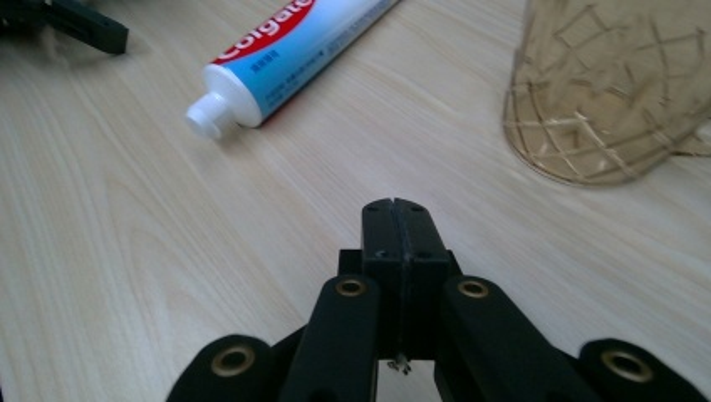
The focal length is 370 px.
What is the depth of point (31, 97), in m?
0.25
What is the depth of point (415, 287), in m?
0.07
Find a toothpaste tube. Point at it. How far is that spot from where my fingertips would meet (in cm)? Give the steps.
Where the fingertips would meet: pixel (383, 222), depth ~ 11.2 cm
Toothpaste tube: pixel (255, 76), depth ~ 17.8 cm
Forward = object depth - fingertip depth = 17.8 - 11.2 = 6.6 cm
Right of the fingertips ~ -5.7 cm
Down from the fingertips ~ -6.8 cm
Straight-line distance = sqrt(forward**2 + right**2 + down**2) = sqrt(6.6**2 + (-5.7)**2 + (-6.8)**2) = 11.1 cm
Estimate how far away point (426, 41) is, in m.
0.22
